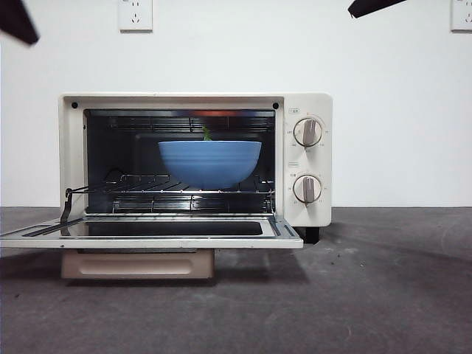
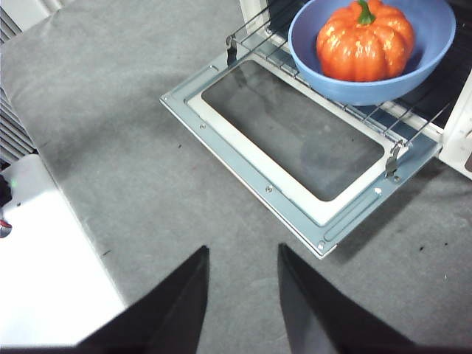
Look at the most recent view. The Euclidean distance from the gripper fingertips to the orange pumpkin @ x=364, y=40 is 233 mm.
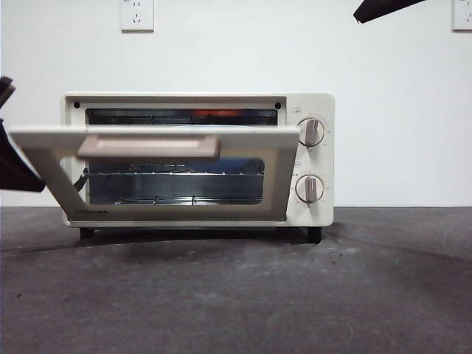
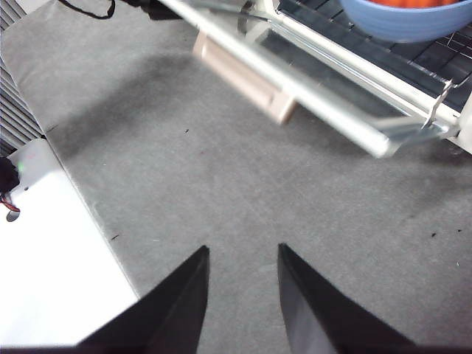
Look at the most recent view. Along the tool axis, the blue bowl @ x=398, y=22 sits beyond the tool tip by 179 mm.
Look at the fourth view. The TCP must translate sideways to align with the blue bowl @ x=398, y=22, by 120 mm to the right.
